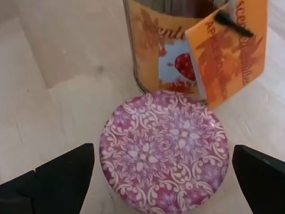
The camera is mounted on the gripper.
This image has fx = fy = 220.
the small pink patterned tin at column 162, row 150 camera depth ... 107 millimeters
